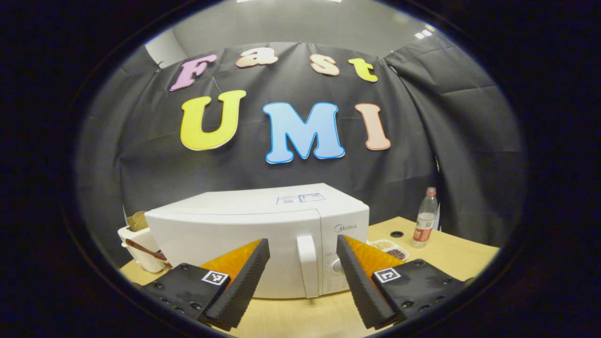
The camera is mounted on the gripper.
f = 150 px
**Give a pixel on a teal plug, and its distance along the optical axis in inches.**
No teal plug in view

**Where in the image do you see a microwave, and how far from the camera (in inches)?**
(x=263, y=234), 8 in

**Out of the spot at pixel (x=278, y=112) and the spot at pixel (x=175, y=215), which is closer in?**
The spot at pixel (x=175, y=215)

